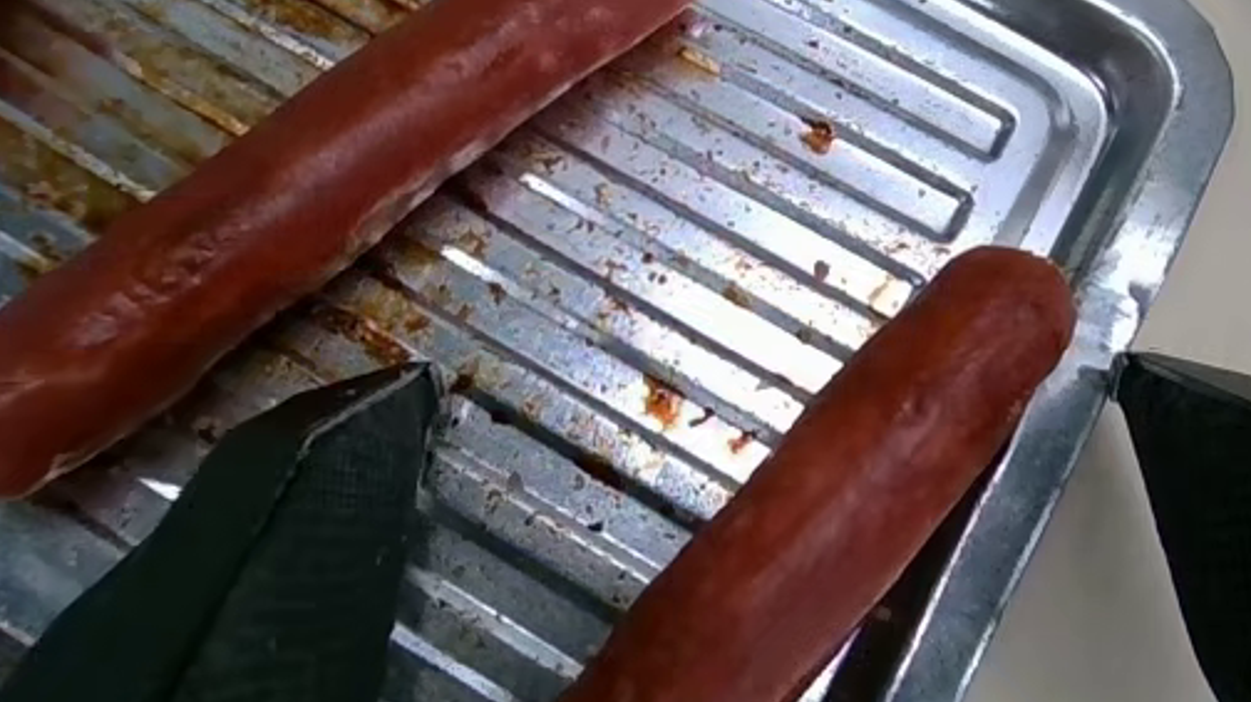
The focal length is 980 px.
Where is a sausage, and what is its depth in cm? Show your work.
Location: (778, 586)
Edge pixels: (680, 552), (818, 673)
Size in pixels = sqrt((818 - 680)^2 + (673 - 552)^2) = 184 px
Physical size ≈ 1.6 cm
Distance = focal length * physical size / size in pixels = 980 * 1.6 / 184 = 8.5 cm
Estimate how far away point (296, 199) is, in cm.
9.4
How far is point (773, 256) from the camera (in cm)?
11.4
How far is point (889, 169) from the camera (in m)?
0.12
